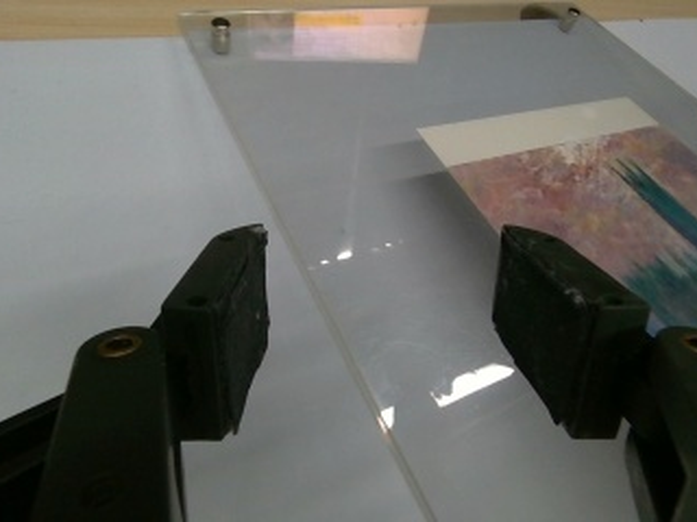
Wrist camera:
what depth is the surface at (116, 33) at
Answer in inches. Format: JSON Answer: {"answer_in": 8}
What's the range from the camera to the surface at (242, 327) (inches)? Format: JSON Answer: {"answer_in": 3}
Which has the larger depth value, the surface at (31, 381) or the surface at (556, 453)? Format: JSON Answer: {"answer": "surface at (556, 453)"}
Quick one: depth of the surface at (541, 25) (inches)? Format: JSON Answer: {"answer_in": 11}
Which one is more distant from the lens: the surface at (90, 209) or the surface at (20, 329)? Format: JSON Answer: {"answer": "surface at (90, 209)"}
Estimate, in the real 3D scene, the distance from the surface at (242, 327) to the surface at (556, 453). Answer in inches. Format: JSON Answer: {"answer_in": 5}
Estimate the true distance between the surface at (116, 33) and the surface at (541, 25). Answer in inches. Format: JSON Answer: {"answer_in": 9}
